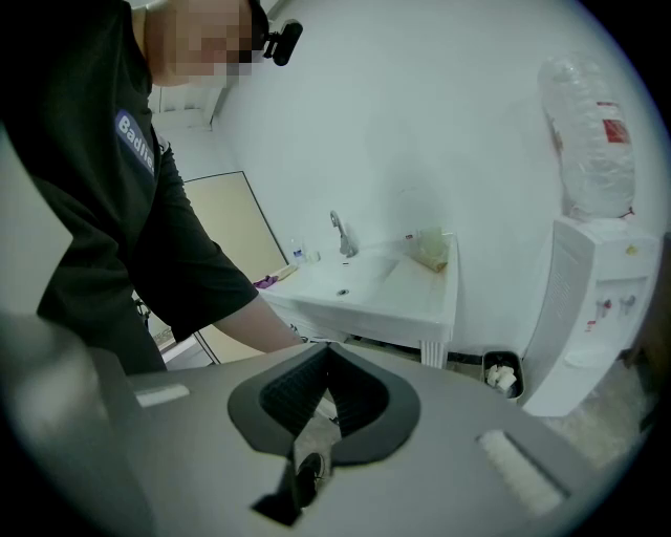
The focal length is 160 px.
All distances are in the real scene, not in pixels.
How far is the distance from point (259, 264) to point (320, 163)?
0.931 meters

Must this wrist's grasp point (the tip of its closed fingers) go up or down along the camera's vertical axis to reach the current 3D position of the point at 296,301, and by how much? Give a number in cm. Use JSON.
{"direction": "down", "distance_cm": 7.6}

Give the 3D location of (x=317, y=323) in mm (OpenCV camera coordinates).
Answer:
(-57, 200, 506)

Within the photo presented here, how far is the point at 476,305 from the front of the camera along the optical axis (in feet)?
1.922

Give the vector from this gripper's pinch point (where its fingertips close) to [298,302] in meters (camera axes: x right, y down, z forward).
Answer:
(-0.112, 0.077, 0.402)

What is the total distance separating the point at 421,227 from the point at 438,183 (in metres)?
0.197

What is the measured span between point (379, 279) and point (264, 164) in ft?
3.911

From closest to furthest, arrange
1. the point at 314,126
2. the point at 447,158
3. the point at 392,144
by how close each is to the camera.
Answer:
the point at 447,158
the point at 392,144
the point at 314,126

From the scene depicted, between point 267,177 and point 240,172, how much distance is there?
1.361 ft

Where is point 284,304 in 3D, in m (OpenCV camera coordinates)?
(-0.193, 0.161, 0.591)

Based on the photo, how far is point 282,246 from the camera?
1.359 metres

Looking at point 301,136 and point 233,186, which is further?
point 233,186

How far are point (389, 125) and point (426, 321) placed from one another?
0.744m

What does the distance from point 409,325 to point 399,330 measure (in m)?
0.029

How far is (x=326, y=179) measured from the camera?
82.1 centimetres

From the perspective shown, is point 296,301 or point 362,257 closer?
point 296,301

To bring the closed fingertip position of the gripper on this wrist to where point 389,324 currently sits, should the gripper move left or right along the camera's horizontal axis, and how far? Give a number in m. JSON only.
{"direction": "right", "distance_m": 0.122}

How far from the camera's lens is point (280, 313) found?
2.205ft

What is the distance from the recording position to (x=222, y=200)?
3.677ft

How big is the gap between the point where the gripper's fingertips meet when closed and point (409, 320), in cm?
23.1

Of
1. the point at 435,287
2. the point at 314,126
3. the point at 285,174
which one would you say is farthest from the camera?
the point at 285,174

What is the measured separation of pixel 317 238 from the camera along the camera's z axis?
1051 mm

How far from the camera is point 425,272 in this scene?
0.458 meters

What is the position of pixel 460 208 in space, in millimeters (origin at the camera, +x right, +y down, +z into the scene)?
(494, -216, 503)

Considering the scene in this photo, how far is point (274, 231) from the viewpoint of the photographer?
134.0cm

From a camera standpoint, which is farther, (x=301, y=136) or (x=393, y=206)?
(x=301, y=136)

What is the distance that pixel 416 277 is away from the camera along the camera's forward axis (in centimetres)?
44.8
